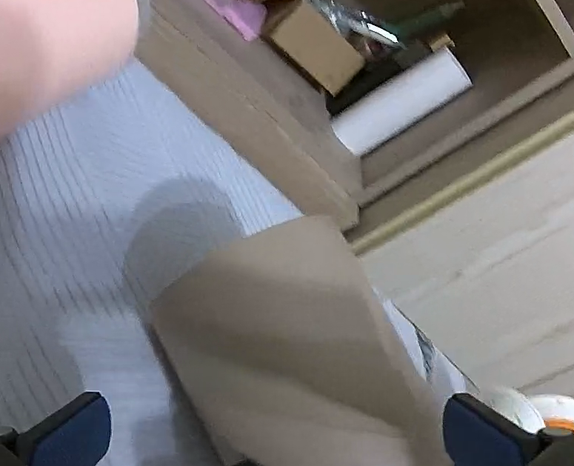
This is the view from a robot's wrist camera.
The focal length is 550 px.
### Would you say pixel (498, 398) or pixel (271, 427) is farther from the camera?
pixel (498, 398)

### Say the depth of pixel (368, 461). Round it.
~15cm

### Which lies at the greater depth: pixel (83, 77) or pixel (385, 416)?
pixel (83, 77)

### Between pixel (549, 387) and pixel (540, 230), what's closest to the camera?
pixel (540, 230)

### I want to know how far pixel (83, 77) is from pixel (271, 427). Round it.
~14cm

